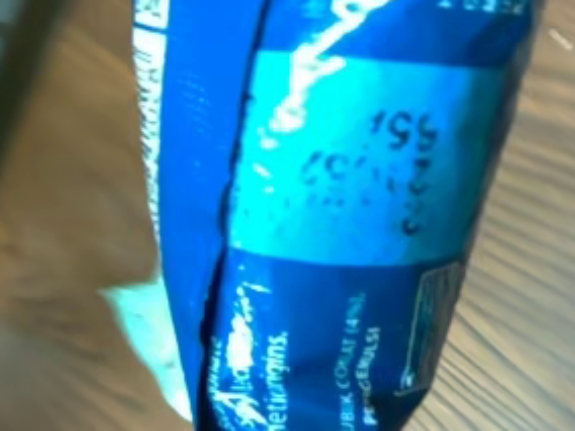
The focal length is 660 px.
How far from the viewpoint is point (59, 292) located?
452mm

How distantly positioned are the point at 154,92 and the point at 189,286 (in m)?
0.02

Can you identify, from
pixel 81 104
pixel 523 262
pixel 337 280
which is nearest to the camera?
pixel 337 280

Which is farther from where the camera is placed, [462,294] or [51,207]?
[51,207]

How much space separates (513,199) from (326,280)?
23.4 centimetres

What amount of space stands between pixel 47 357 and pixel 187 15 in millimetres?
436

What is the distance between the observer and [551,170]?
0.869 ft

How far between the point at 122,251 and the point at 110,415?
0.10 meters

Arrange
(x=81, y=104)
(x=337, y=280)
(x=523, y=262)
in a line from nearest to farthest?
(x=337, y=280) < (x=523, y=262) < (x=81, y=104)

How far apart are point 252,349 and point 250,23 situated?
0.096ft

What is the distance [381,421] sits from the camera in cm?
6.3

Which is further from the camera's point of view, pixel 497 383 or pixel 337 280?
pixel 497 383

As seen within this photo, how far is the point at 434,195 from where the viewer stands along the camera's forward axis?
0.06 metres

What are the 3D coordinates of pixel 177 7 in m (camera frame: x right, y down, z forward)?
(-0.011, -0.020, 0.063)

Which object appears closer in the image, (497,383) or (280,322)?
(280,322)

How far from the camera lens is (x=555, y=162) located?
26.4 centimetres

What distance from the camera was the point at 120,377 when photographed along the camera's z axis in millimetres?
405

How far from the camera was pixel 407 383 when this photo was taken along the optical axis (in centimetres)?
6.3

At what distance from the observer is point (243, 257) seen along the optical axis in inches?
2.34

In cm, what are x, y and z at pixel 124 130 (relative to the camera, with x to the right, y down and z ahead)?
(-10.6, -5.6, 42.8)

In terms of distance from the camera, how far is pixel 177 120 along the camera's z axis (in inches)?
2.51

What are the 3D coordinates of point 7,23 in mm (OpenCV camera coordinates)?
(-191, -131, 443)

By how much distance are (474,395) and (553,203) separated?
0.280 feet
